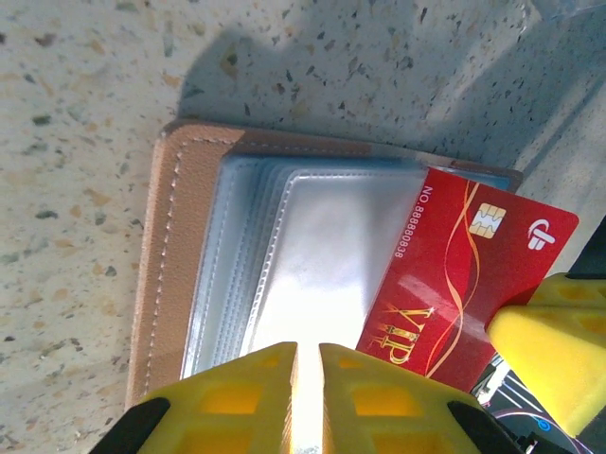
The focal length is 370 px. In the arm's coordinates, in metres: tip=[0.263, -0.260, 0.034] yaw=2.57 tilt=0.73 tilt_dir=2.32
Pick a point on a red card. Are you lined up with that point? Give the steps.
Red card: pixel (454, 274)
Where the gripper would land, going straight down: (284, 337)
Gap right in the image ≈ 0.061 m
Gap up in the image ≈ -0.004 m
Image right, in the arm's axes = (cos(yaw), sin(yaw)) = (cos(2.57), sin(2.57)) = (-0.841, 0.541)
Image up, in the arm's axes = (-sin(yaw), cos(yaw)) = (-0.541, -0.841)
Move = gap right · image right + gap up · image up = 0.061 · (-0.841, 0.541) + (-0.004) · (-0.541, -0.841) = (-0.049, 0.036) m
New position = tip + move = (0.263, -0.260) + (-0.049, 0.036) = (0.214, -0.224) m
Distance to move = √((-0.049)² + 0.036²) = 0.061 m
Lined up (within 0.02 m)? 0.061 ≥ 0.02, so no
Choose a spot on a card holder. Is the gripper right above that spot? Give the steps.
Card holder: pixel (181, 274)
Where the gripper would land, going straight down: (284, 337)
Gap right in the image ≈ -0.019 m
Gap up in the image ≈ 0.027 m
Image right, in the arm's axes = (cos(yaw), sin(yaw)) = (cos(2.57), sin(2.57)) = (-0.841, 0.541)
Image up, in the arm's axes = (-sin(yaw), cos(yaw)) = (-0.541, -0.841)
Move = gap right · image right + gap up · image up = -0.019 · (-0.841, 0.541) + 0.027 · (-0.541, -0.841) = (0.001, -0.033) m
New position = tip + move = (0.263, -0.260) + (0.001, -0.033) = (0.264, -0.293) m
Distance to move = √(0.001² + (-0.033)²) = 0.033 m
Lined up (within 0.02 m)? 0.033 ≥ 0.02, so no
